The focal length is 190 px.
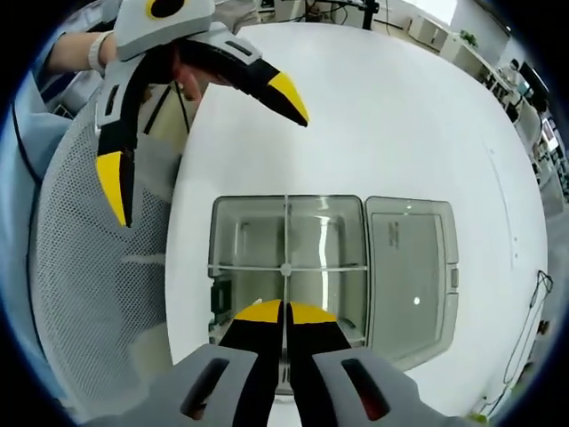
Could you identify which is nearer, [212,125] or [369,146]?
[369,146]

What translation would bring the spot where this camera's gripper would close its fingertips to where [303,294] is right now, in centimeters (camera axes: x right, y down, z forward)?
(1.3, 0.7, 3.5)

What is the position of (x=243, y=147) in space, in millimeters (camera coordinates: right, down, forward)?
(-49, -82, 206)

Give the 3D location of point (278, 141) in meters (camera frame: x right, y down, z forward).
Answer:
(-0.008, -0.087, 0.205)

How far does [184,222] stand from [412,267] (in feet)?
0.761

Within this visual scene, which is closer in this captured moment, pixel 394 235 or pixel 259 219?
pixel 394 235

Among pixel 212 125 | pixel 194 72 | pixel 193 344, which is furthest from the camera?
pixel 212 125

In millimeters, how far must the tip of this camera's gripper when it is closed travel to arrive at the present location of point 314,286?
42

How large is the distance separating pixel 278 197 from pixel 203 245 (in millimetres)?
98

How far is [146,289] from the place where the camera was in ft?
0.596

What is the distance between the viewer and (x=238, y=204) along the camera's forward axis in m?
0.143

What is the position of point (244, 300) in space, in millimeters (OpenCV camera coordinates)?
(-38, 77, 161)

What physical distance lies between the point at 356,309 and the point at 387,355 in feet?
0.201

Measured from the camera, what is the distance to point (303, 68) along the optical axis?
0.815 feet

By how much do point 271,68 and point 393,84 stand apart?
0.272 m

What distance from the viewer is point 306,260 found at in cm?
16.8

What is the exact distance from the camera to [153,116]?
1.145m

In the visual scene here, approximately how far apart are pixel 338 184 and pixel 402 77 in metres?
0.312

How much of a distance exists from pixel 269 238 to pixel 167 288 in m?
0.129

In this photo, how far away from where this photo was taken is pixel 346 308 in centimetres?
15.1

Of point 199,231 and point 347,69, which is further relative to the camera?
point 347,69

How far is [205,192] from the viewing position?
0.193 meters

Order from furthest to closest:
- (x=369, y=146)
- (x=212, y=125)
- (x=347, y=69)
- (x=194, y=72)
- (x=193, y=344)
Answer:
(x=347, y=69) → (x=212, y=125) → (x=369, y=146) → (x=193, y=344) → (x=194, y=72)

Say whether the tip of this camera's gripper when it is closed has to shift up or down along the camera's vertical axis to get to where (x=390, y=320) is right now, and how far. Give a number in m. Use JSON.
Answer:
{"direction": "down", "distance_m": 0.027}

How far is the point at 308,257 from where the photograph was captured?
169 mm

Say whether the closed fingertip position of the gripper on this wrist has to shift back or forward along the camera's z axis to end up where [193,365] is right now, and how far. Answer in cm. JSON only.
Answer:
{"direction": "back", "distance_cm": 8.2}

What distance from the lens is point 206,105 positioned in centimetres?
23.4
